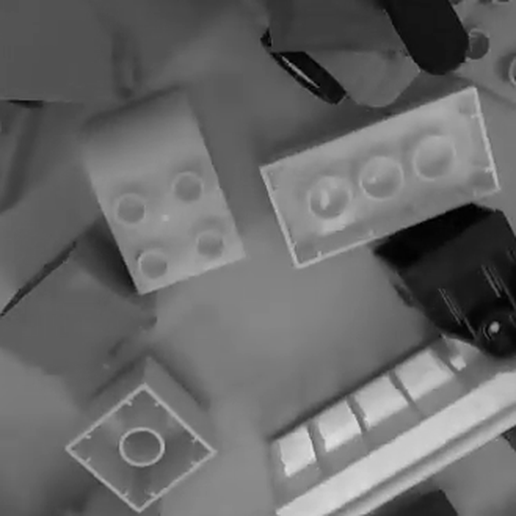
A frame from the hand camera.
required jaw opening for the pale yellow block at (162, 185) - 0.033 m
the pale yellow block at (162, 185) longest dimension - 0.053 m
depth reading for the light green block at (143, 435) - 0.189 m
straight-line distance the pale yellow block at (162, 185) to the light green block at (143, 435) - 0.078 m
